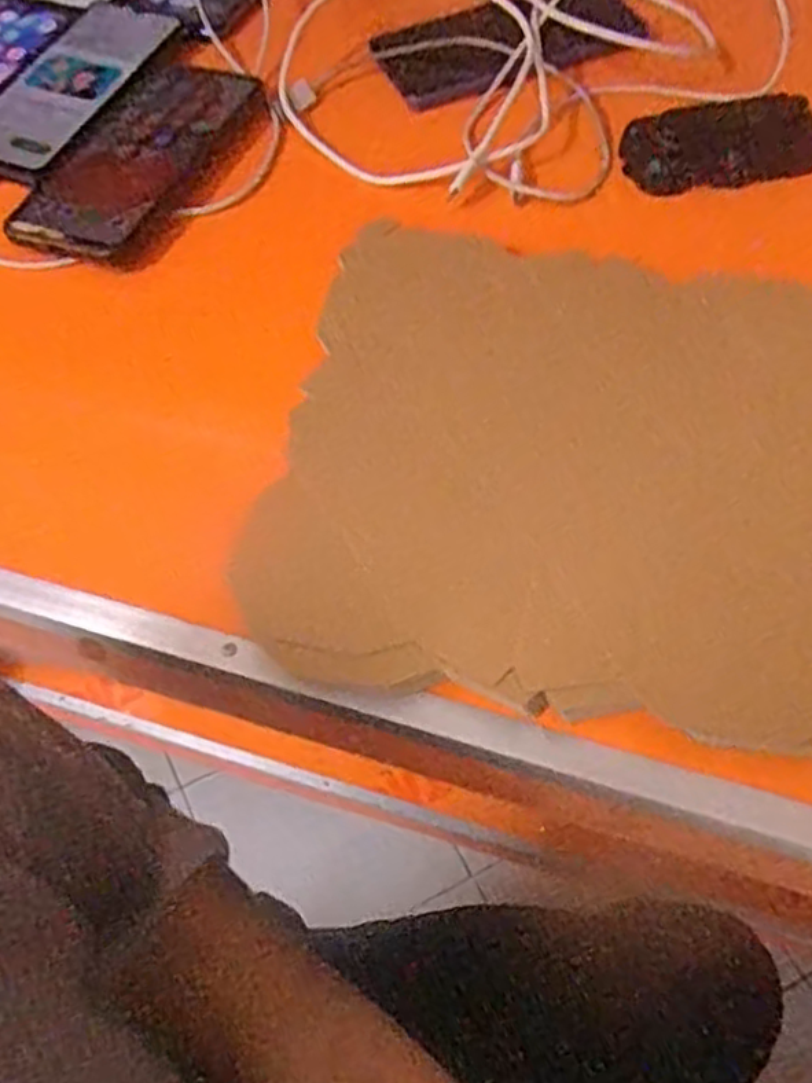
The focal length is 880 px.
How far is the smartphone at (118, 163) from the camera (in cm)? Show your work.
Edge pixels: (224, 71), (55, 254)
True span across the view ≈ 14.6 cm
Apparent span = √((224 - 55)² + (254 - 71)²) = 249 px
Depth = focal length · true span / apparent span = 880 · 14.6 / 249 = 51.6 cm
